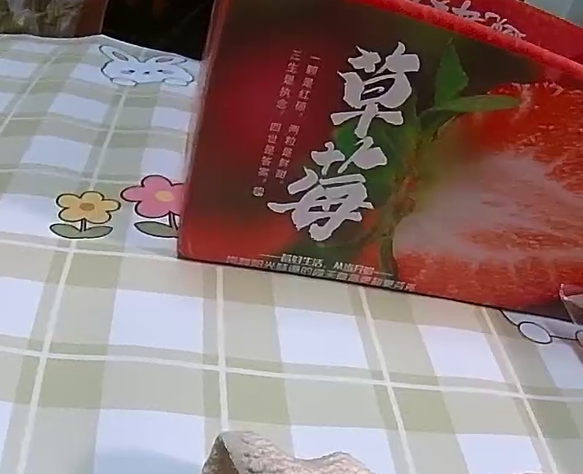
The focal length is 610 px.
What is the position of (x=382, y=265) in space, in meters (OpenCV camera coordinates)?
(0.041, 0.012, 0.274)

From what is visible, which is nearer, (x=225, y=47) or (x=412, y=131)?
(x=225, y=47)

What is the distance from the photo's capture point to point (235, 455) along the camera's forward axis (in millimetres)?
139

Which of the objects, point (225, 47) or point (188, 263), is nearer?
point (225, 47)

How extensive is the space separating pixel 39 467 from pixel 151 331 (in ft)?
0.235

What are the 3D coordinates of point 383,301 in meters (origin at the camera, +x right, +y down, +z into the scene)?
(0.042, 0.029, 0.277)

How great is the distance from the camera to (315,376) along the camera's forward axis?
22.6 centimetres

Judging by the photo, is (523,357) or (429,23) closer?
(429,23)

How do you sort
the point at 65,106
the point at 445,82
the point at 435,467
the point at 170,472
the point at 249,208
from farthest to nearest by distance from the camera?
the point at 65,106 → the point at 249,208 → the point at 445,82 → the point at 435,467 → the point at 170,472

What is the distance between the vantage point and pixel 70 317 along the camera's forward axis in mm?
220

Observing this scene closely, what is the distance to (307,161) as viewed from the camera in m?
0.241

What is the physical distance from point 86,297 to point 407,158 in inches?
5.44

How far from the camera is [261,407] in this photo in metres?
0.207

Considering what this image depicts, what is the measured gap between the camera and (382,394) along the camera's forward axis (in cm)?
22.7

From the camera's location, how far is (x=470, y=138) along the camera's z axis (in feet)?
0.782

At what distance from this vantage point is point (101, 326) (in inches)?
8.69

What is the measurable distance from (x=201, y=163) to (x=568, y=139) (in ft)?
0.496

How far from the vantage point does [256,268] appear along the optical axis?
0.272 m

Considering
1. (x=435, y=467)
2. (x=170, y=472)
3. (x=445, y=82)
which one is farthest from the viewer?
(x=445, y=82)

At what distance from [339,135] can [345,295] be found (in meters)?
0.076

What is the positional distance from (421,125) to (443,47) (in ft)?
0.108

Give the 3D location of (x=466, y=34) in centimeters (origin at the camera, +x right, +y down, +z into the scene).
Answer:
(6.2, -7.8, 21.4)
